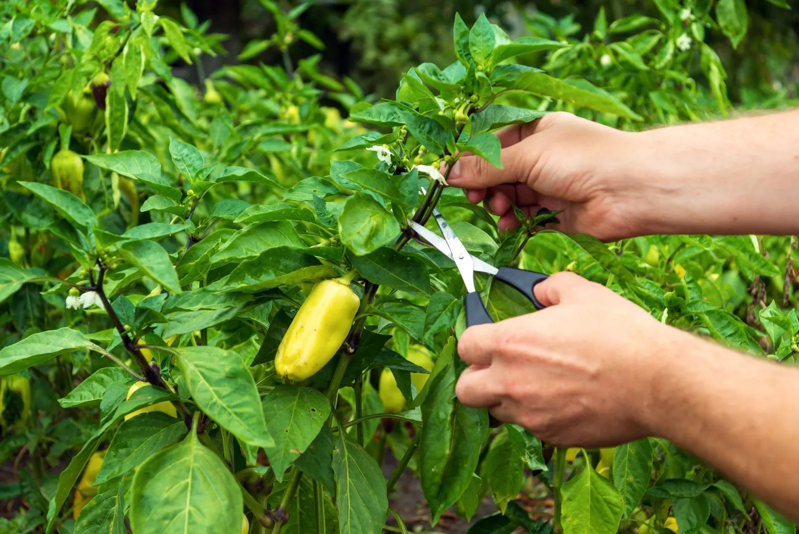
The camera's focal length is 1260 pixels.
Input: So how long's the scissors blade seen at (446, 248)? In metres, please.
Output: Approximately 0.067m.
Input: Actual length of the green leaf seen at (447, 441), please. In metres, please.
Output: Approximately 0.103m.
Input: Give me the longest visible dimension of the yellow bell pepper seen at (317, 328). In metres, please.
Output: Approximately 0.078m.
